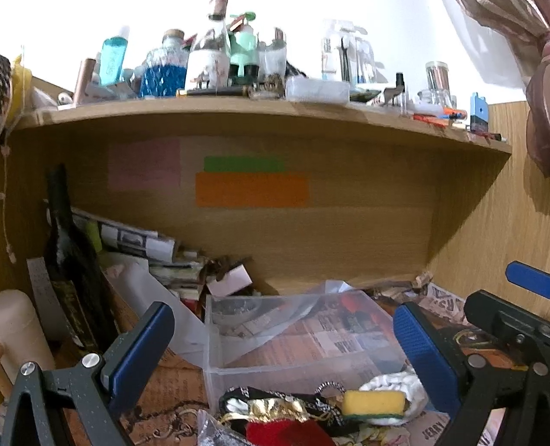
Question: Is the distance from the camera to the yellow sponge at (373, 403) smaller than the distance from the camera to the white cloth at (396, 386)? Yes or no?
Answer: yes

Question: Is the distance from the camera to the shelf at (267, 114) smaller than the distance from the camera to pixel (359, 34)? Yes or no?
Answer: yes

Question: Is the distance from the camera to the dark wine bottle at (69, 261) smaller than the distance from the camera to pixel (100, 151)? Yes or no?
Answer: yes

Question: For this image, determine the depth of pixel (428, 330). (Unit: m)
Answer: 0.080 m

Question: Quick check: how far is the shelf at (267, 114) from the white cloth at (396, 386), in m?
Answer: 0.328 m

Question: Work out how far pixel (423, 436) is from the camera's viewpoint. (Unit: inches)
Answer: 7.3 in

